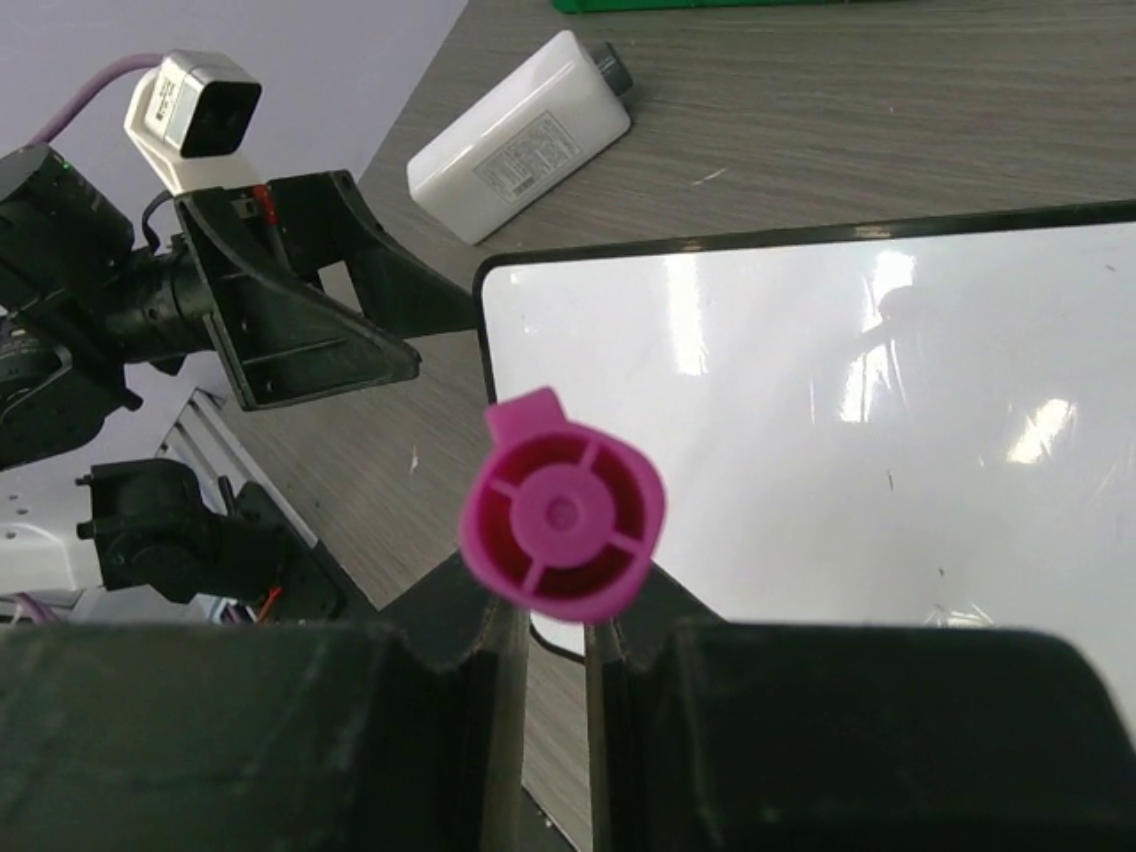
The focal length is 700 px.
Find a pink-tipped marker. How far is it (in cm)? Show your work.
Pixel: (565, 506)
Endpoints: (539, 612), (584, 427)
Apparent span = sqrt((584 - 539)**2 + (612 - 427)**2) = 190 px
Physical span ~ 1.8 cm
Distance = focal length * physical span / apparent span = 700 * 1.8 / 190 = 6.6 cm
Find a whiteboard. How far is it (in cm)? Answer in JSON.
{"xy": [881, 416], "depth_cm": 23.1}
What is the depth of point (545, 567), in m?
0.065
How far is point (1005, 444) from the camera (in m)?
0.209
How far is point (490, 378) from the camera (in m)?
0.345
